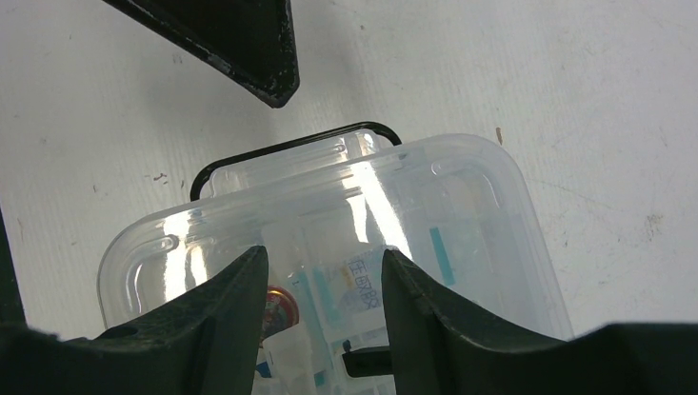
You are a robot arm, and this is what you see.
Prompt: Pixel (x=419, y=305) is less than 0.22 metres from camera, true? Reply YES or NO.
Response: YES

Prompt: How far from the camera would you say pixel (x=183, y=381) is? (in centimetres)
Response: about 6.3 centimetres

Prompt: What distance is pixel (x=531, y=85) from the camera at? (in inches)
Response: about 11.9 inches

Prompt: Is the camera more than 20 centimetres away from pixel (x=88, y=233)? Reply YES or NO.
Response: YES

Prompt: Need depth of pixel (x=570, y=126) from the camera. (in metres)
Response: about 0.303 metres

